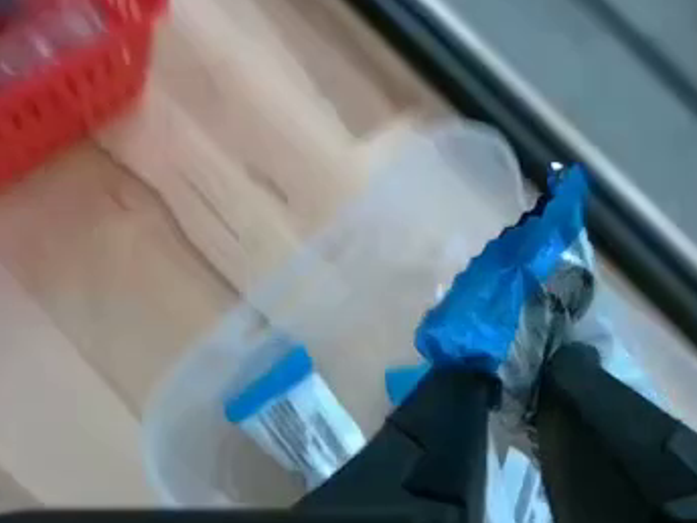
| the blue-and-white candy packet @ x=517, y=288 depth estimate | 10 cm |
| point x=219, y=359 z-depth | 25 cm |
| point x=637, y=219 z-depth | 28 cm |
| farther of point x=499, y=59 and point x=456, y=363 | Point x=499, y=59 |
